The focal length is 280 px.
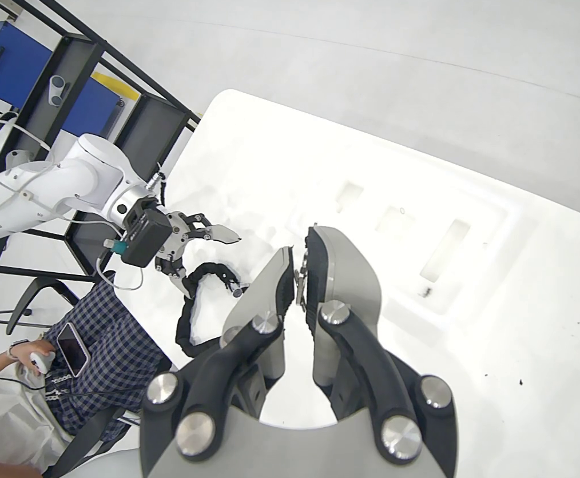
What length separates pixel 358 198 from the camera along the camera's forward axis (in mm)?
451

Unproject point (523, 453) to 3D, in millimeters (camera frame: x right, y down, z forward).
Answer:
(306, 282, 301)

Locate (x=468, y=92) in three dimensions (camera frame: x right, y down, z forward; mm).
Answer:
(713, -594, 1030)

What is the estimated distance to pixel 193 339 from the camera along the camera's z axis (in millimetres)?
577

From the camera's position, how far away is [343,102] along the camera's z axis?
1294mm

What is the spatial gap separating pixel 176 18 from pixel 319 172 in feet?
8.31

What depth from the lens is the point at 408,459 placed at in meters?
0.05

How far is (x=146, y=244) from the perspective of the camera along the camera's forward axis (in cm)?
33.8

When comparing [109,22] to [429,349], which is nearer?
[429,349]

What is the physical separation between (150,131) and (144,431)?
1.35 meters

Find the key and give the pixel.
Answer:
(301, 286)

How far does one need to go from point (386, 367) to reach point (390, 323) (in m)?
0.38

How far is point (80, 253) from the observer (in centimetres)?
121.0

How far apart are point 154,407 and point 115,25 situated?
374.2cm

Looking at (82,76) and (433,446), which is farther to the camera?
(82,76)

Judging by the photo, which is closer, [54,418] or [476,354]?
[476,354]

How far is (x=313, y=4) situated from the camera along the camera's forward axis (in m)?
1.53

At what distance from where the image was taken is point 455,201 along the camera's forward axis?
0.38 metres
